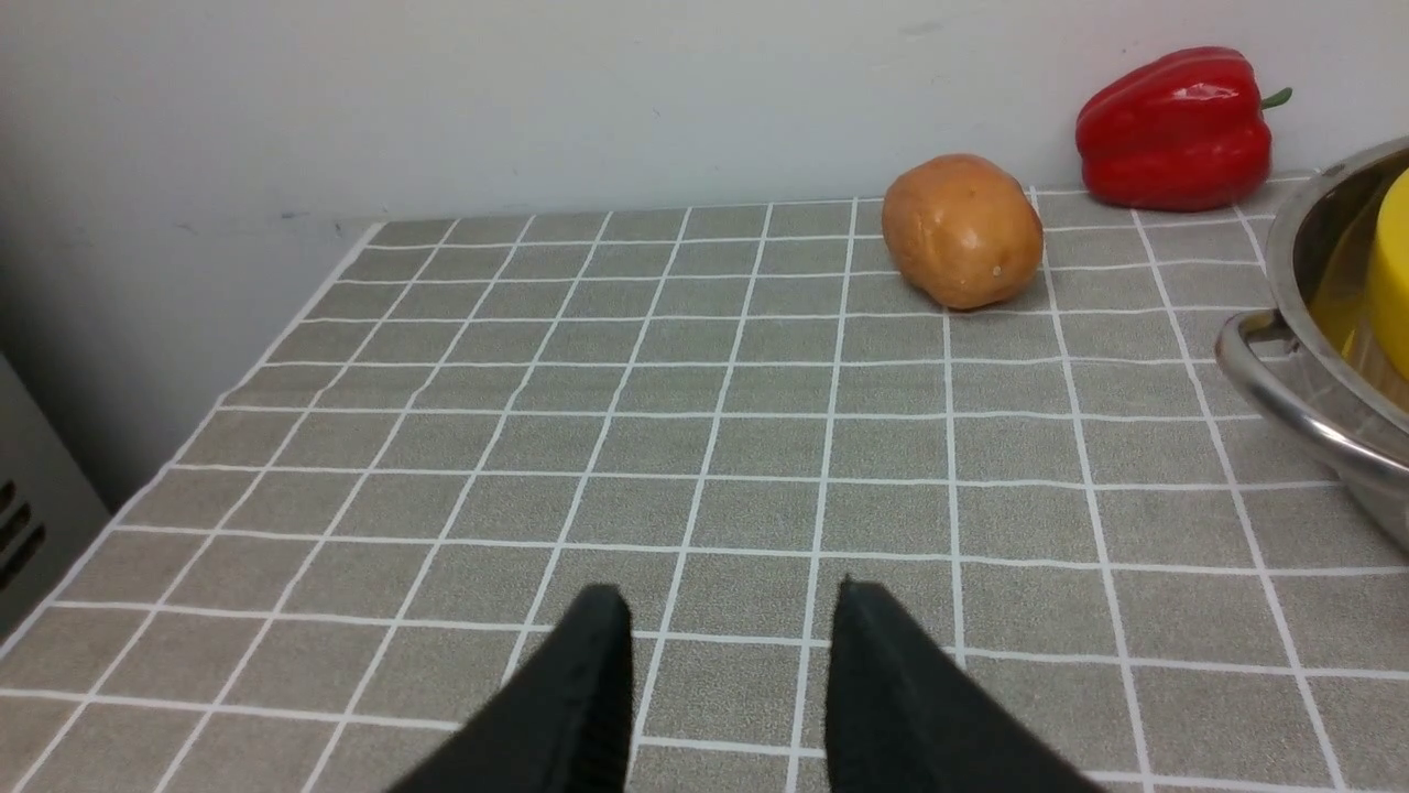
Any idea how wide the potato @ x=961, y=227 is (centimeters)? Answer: ~6.3 centimeters
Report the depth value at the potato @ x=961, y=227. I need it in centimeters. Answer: ~42.9 centimeters
